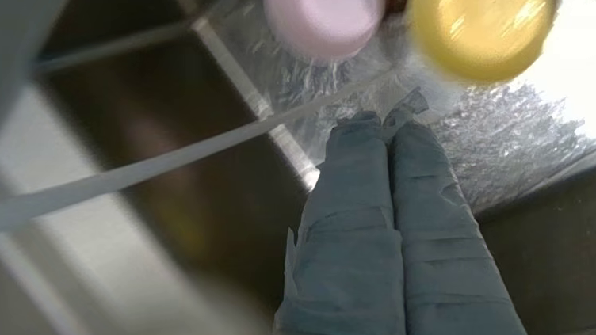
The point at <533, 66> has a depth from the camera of 0.453 m.
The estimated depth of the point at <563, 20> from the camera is 0.423 m.
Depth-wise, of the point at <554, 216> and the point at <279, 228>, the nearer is the point at <554, 216>.
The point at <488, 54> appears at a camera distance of 0.451 m.
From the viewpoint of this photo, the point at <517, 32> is 0.432 m away.
